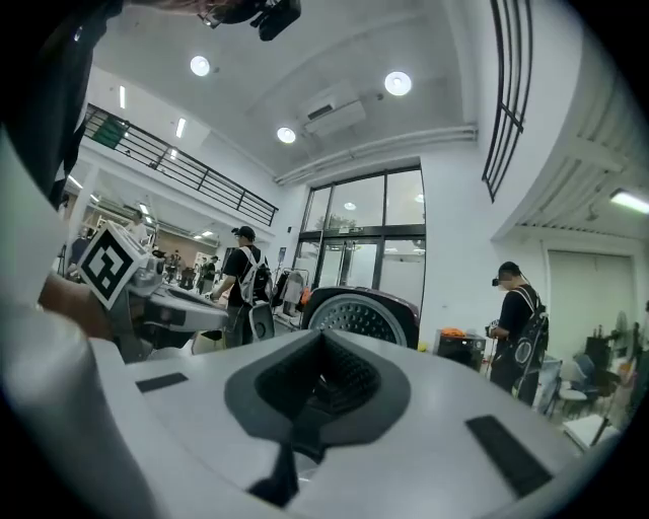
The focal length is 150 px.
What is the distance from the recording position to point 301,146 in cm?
429.6

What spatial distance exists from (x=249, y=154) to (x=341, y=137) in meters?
3.086

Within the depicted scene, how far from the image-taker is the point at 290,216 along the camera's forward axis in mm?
4970

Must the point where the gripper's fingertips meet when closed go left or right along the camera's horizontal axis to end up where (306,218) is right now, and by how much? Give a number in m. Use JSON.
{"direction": "left", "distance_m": 0.614}

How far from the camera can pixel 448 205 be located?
7.959 feet

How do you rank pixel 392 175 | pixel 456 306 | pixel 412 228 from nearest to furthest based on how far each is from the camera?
1. pixel 456 306
2. pixel 412 228
3. pixel 392 175

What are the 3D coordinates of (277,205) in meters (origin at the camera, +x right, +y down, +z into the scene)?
(-1.837, -1.932, 5.544)

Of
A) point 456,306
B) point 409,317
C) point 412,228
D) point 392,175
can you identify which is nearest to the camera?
point 409,317

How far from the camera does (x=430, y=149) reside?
2808mm

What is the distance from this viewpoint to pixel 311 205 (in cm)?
508.6

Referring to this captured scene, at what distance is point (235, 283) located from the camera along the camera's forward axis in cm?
149.2

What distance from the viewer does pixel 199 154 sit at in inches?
121.99

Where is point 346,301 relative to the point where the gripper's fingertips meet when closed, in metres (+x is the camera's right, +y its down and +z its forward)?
(0.054, 0.051, 0.228)

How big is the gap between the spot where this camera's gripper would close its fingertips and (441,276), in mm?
3006

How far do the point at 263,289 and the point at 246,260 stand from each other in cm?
36.9

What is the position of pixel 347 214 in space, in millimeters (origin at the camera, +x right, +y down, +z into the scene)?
(607, -1140, 4105)

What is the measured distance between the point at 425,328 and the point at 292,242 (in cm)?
407.5

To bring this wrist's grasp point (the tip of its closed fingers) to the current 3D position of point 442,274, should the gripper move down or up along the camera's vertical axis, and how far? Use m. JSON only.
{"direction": "down", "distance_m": 0.274}

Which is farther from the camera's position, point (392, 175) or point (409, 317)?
point (392, 175)

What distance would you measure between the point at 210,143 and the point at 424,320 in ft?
22.731

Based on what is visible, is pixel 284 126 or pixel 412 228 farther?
pixel 284 126

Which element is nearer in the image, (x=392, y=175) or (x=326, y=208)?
(x=392, y=175)

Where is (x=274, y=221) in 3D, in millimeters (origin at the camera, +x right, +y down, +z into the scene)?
(-1891, -1267, 5425)

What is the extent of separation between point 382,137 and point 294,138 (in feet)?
8.028

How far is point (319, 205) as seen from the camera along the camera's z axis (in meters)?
4.840

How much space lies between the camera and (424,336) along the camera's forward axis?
2.194m

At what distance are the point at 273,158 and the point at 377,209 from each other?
13.757 feet
